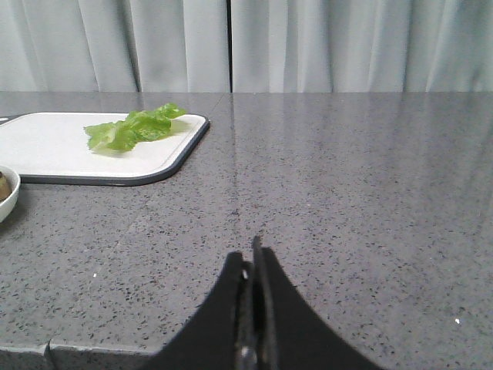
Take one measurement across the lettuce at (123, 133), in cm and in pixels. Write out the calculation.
Real span ≈ 13.5 cm
Edge pixels: (88, 145), (185, 113)
Span in the image = √((185 - 88)² + (145 - 113)²) = 102 px
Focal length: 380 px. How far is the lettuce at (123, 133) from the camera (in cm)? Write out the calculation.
Depth = focal length · real span / span in the image = 380 · 13.5 / 102 = 50.3 cm
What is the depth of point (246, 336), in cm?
8.4
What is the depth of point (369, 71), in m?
0.731
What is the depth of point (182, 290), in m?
0.244
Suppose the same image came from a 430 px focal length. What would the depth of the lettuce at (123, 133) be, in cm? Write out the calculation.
Depth = focal length · real span / span in the image = 430 · 13.5 / 102 = 56.9 cm
